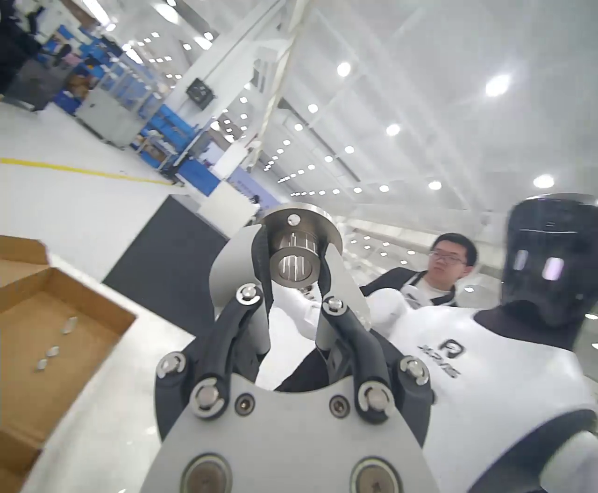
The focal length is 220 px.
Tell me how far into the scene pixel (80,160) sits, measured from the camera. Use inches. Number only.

117.0

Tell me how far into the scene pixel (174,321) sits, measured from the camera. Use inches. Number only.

50.2

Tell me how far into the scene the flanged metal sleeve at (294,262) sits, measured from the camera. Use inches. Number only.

5.5

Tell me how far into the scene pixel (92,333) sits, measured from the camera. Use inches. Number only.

18.7

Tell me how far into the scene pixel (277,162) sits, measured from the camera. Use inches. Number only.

356.7

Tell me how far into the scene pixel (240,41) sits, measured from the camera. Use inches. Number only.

230.9

